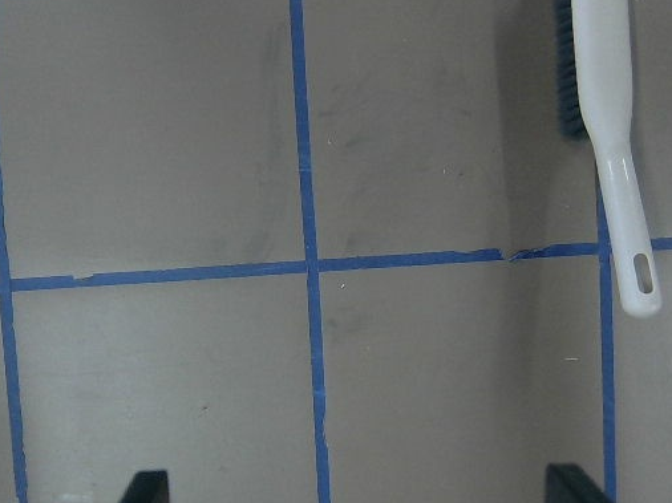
**Question:** In this picture, how far from the camera is the surface at x=284, y=141?
**Answer:** 48.7 cm

**Question:** Taking depth into account, what's the distance between the surface at x=92, y=105 and the surface at x=284, y=141?
**Answer:** 15.3 cm

**Question:** What's the camera depth reading for the surface at x=603, y=315?
**Answer:** 51.1 cm

**Question:** From this vantage point, how far off is the surface at x=322, y=284?
**Answer:** 49.5 cm

**Question:** For this image, determine the depth of the surface at x=84, y=20.
**Answer:** 47.2 cm

**Question:** How far off is the surface at x=315, y=214 from the surface at x=29, y=489?
**Answer:** 32.3 cm

**Question:** Estimate the real-world distance between the surface at x=603, y=315 and the surface at x=322, y=284.
**Answer:** 23.2 cm

**Question:** camera to the surface at x=315, y=214 distance pls
**Answer:** 49.2 cm

